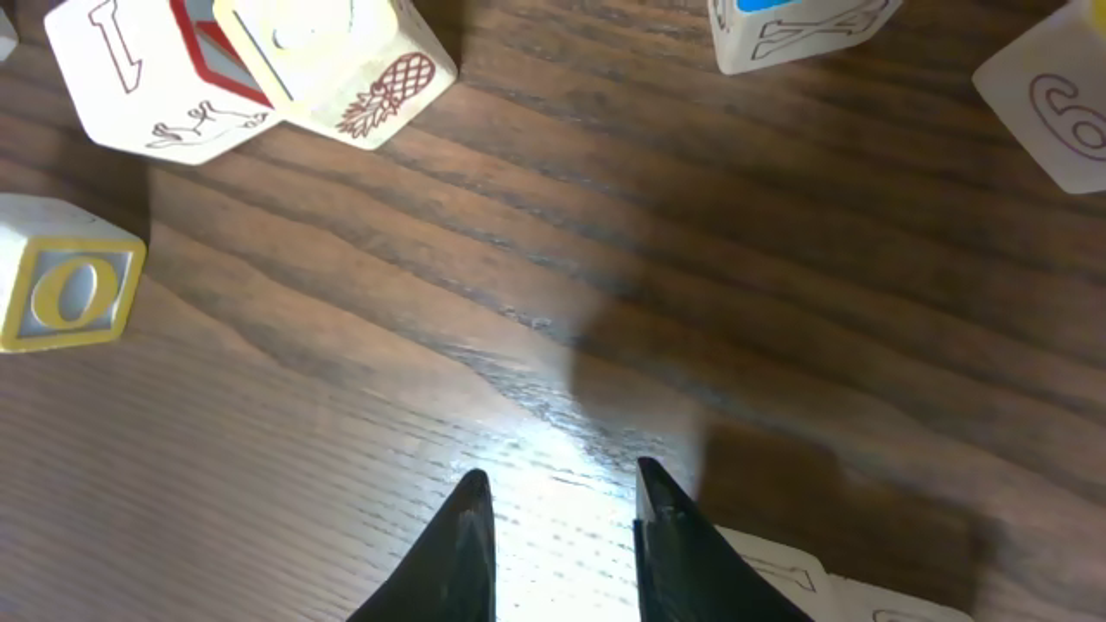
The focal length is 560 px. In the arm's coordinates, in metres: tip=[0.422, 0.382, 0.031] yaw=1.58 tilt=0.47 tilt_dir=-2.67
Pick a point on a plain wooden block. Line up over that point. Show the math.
Plain wooden block: at (1039, 80)
Going straight down, the gripper lands at: (580, 458)
Error right in the image ≈ 0.081 m
Error up in the image ≈ 0.073 m
Image right, in the arm's axes = (cos(yaw), sin(yaw)) = (cos(1.58), sin(1.58)) = (-0.009, 1.000)
Image up, in the arm's axes = (-sin(yaw), cos(yaw)) = (-1.000, -0.009)
Move = error right × image right + error up × image up = 0.081 × (-0.009, 1.000) + 0.073 × (-1.000, -0.009) = (-0.074, 0.080) m
Goal = tip + move = (0.422, 0.382) + (-0.074, 0.080) = (0.348, 0.462) m
Distance to move = √((-0.074)² + 0.080²) = 0.109 m
Lined up before the move (within 0.02 m)? 0.109 ≥ 0.02, so no
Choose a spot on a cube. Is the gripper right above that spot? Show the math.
Cube: at (170, 102)
Going straight down, the gripper lands at: (580, 458)
Error right in the image ≈ -0.078 m
Error up in the image ≈ 0.076 m
Image right, in the arm's axes = (cos(yaw), sin(yaw)) = (cos(1.58), sin(1.58)) = (-0.009, 1.000)
Image up, in the arm's axes = (-sin(yaw), cos(yaw)) = (-1.000, -0.009)
Move = error right × image right + error up × image up = -0.078 × (-0.009, 1.000) + 0.076 × (-1.000, -0.009) = (-0.075, -0.079) m
Goal = tip + move = (0.422, 0.382) + (-0.075, -0.079) = (0.347, 0.303) m
Distance to move = √((-0.075)² + (-0.079)²) = 0.109 m
Lined up (within 0.02 m)? 0.109 ≥ 0.02, so no
